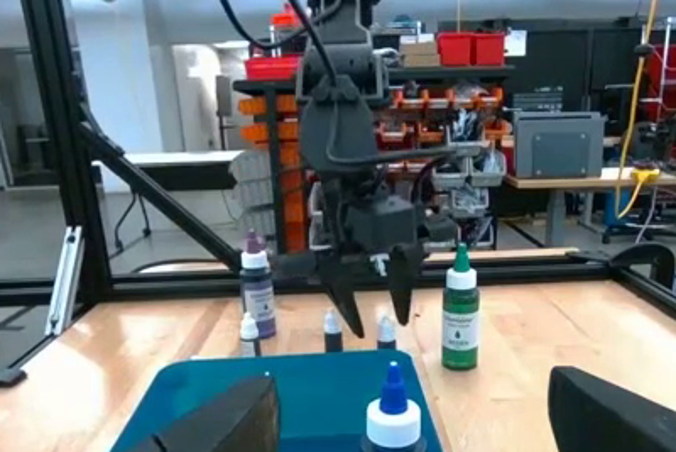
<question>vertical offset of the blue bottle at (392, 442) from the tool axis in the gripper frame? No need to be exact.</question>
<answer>It's 11 cm down.</answer>
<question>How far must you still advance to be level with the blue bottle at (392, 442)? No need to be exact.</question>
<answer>Something like 13 cm.</answer>
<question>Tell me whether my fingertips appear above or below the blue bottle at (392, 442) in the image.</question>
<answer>In the image, the fingertips are above the blue bottle at (392, 442).</answer>
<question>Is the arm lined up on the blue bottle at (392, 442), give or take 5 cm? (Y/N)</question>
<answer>N</answer>
